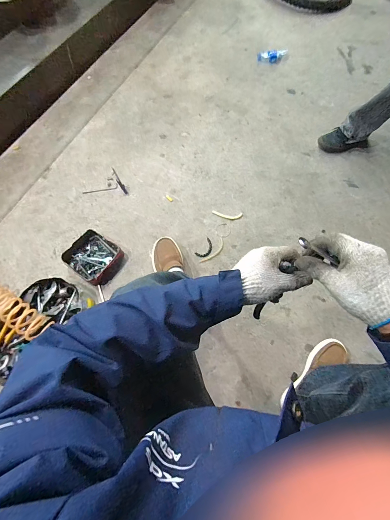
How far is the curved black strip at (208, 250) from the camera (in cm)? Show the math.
Endpoints: (210, 239), (196, 256)
Physical size: about 8.4 cm
Size in pixels = sqrt((210 - 196)^2 + (256 - 239)^2) = 22 px
Focal length: about 260 px
Distance from the camera = focal length * physical size / size in pixels = 260 * 8.4 / 22 = 99.3 cm
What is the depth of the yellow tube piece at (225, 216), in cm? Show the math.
Endpoints: (211, 212), (242, 216)
Physical size: about 12.9 cm
Size in pixels = sqrt((242 - 211)^2 + (216 - 212)^2) = 31 px
Distance from the camera = focal length * physical size / size in pixels = 260 * 12.9 / 31 = 108.2 cm
